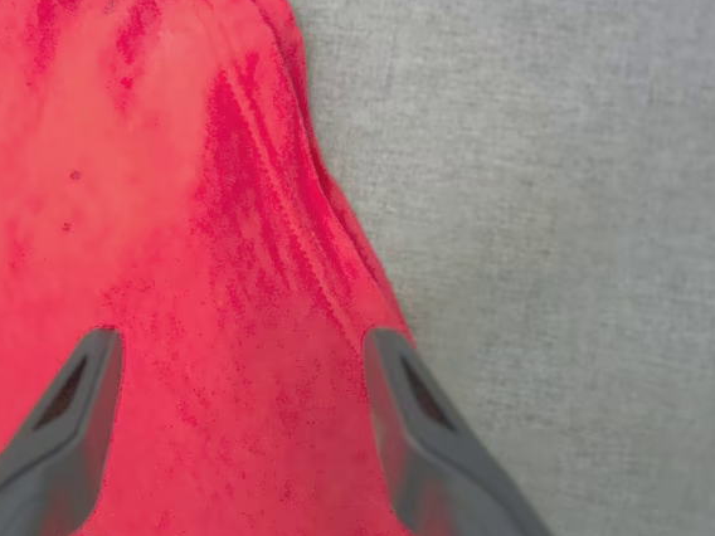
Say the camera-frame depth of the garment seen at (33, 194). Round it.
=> 0.19 m.
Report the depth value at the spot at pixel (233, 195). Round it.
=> 0.19 m.
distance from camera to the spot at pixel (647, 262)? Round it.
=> 0.20 m.
